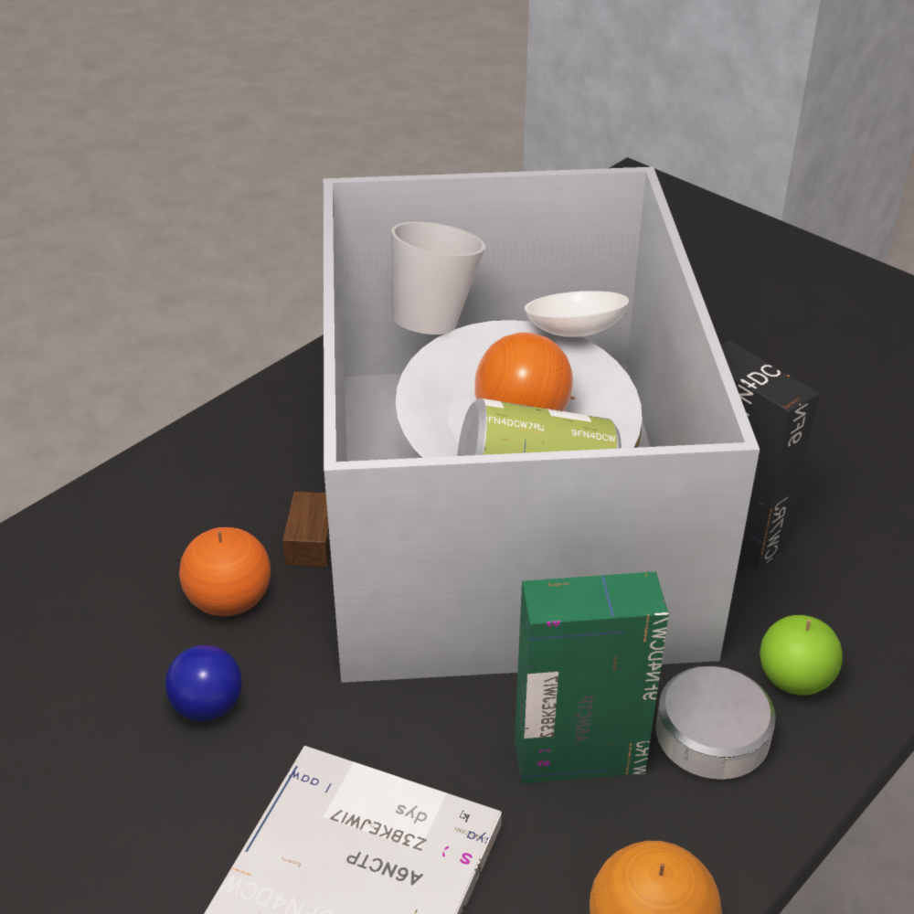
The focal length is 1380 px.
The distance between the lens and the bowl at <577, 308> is 1.22 metres.
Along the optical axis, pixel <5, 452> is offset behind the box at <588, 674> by 1.48 metres.
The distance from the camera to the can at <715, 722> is 1.00 metres.
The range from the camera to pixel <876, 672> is 1.08 metres.
